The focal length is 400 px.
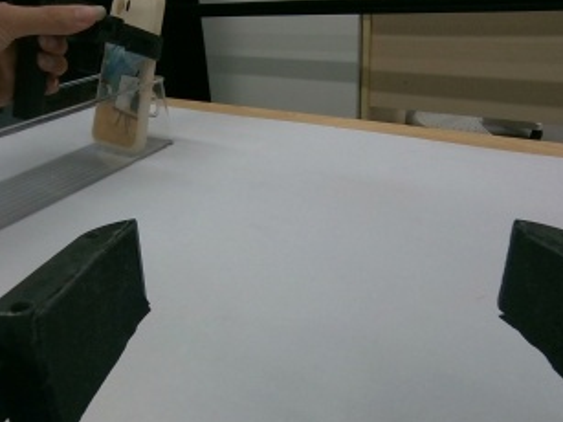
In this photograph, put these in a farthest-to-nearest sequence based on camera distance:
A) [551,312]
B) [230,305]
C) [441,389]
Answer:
[230,305] → [441,389] → [551,312]

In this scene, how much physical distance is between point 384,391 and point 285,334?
5.6cm

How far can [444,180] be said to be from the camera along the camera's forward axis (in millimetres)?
336

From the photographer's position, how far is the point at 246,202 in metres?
0.328

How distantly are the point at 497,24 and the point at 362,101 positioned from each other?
0.499m

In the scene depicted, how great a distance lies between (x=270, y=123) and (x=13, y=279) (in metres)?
0.323

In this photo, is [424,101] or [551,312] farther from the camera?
[424,101]

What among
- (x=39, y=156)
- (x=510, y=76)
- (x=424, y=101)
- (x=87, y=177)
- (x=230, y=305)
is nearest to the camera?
(x=230, y=305)

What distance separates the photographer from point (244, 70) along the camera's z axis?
1.713 m

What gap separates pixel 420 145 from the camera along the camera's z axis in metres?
0.402

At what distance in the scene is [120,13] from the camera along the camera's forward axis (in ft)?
1.375

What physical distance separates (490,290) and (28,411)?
22.5cm

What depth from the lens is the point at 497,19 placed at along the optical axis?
3.875ft

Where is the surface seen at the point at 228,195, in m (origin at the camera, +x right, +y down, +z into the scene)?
(-0.045, -0.013, 0.340)

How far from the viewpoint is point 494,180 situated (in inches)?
12.97

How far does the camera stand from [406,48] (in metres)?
1.361

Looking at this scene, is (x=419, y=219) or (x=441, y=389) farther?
(x=419, y=219)

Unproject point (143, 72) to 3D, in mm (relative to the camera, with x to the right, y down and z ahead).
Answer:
(-141, -143, 410)

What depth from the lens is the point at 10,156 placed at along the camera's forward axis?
459mm

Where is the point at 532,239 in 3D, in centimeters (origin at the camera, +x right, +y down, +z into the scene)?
(5.5, 0.6, 8.6)

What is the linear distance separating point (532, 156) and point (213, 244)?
11.79 inches

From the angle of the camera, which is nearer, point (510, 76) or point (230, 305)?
point (230, 305)

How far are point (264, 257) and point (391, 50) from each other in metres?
1.330
